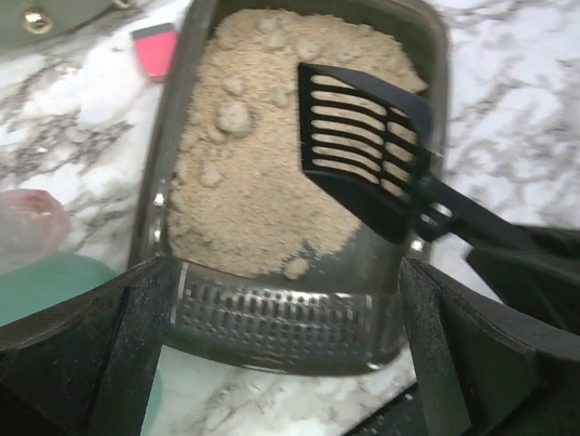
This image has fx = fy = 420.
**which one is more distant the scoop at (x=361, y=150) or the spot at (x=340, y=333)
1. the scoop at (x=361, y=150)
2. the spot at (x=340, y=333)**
2

